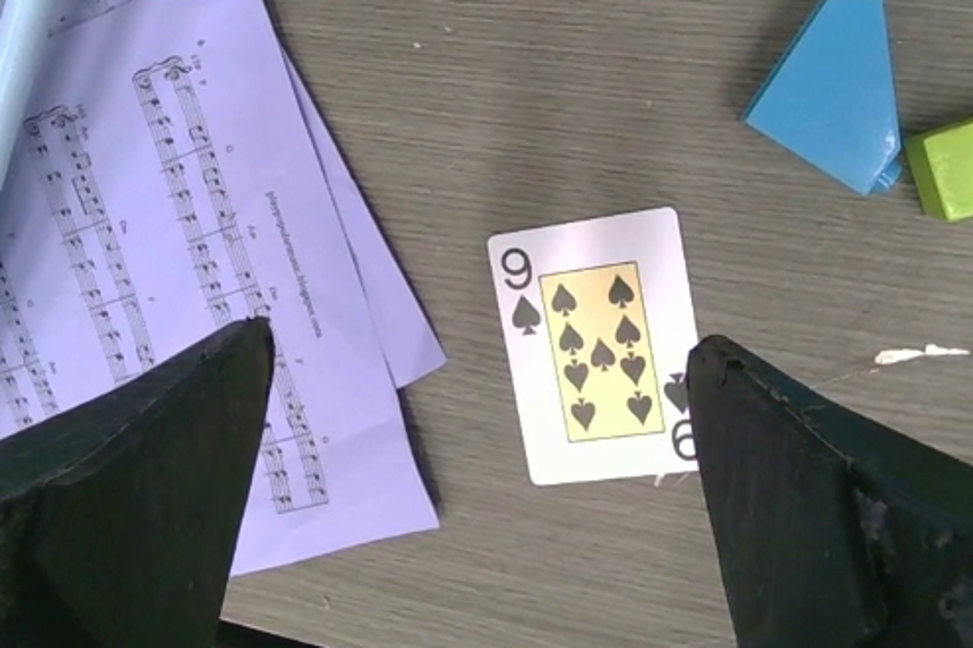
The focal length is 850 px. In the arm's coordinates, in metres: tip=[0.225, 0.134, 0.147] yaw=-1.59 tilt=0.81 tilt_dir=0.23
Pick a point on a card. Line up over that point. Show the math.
Card: at (587, 276)
Spot straight below the gripper: (582, 254)
Offset right in the image: about 0.002 m
Offset up in the image: about -0.008 m
Image right, in the arm's axes = (cos(yaw), sin(yaw)) = (cos(-1.59), sin(-1.59)) = (-0.019, -1.000)
Image up, in the arm's axes = (-sin(yaw), cos(yaw)) = (1.000, -0.019)
Move = offset right * image right + offset up * image up = 0.002 * (-0.019, -1.000) + (-0.008) * (1.000, -0.019) = (-0.008, -0.002) m
Goal = tip + move = (0.225, 0.134) + (-0.008, -0.002) = (0.217, 0.132) m
Length of the move = sqrt((-0.008)^2 + (-0.002)^2) = 0.008 m
Already lined up (within 0.02 m)? 0.008 < 0.02, so yes
